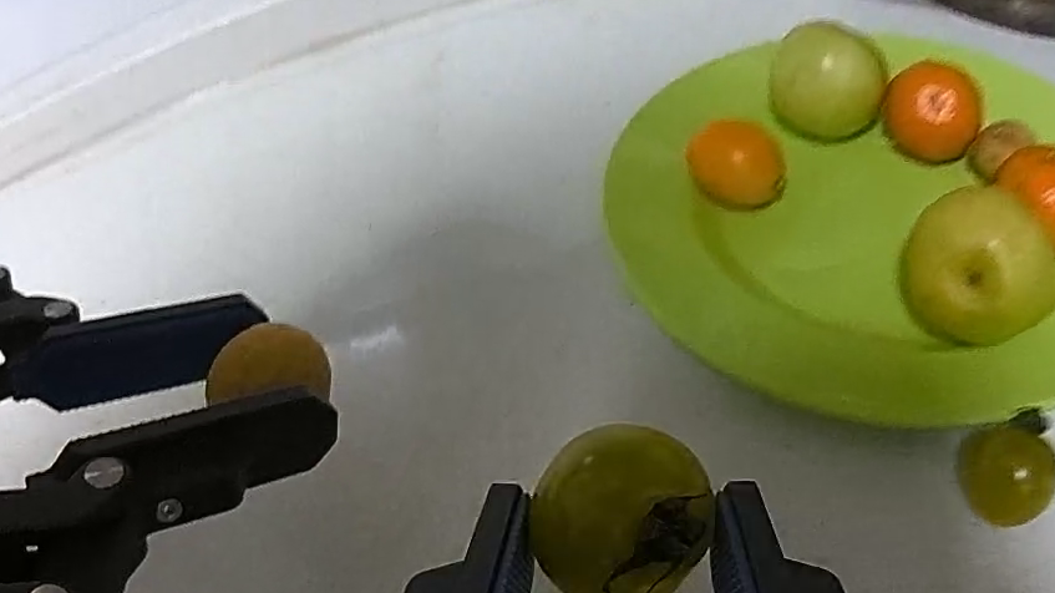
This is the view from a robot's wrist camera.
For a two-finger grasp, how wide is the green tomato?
27 millimeters.
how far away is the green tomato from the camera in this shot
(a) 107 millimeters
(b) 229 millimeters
(a)
